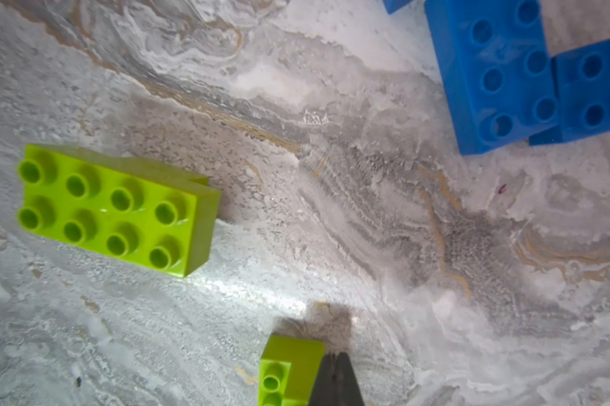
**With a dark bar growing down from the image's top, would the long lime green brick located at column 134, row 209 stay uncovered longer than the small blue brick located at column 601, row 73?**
yes

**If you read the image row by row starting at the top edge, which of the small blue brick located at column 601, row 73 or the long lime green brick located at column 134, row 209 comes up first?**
the small blue brick

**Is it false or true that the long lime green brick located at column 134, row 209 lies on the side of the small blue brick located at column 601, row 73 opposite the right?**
true

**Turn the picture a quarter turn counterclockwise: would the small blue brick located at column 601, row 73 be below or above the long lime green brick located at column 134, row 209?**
above

